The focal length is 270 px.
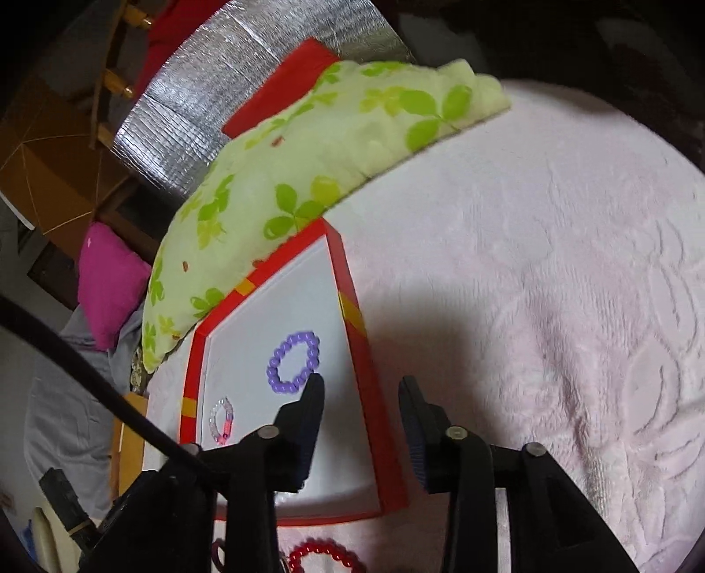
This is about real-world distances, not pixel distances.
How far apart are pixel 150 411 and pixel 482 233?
0.718m

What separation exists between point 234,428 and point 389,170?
35.1 cm

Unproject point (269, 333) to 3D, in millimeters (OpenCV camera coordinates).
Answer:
(-92, 23, 274)

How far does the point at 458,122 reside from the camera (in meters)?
0.252

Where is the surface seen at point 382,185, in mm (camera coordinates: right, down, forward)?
(30, -150, 301)

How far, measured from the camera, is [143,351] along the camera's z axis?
20.52 inches

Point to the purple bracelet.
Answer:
(292, 362)

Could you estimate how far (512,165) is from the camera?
0.202m

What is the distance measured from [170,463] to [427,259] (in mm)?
208

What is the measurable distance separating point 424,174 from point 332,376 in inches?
9.12

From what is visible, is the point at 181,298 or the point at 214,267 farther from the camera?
the point at 181,298

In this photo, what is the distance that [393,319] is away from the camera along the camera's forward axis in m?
0.201

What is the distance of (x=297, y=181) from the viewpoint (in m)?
0.305

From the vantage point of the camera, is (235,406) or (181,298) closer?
(235,406)

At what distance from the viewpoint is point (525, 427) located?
0.380ft

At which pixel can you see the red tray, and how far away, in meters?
[373,418], 0.151 meters

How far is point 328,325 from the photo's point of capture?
0.749ft

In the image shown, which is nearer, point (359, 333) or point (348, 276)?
point (359, 333)

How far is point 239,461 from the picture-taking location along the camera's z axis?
65 mm
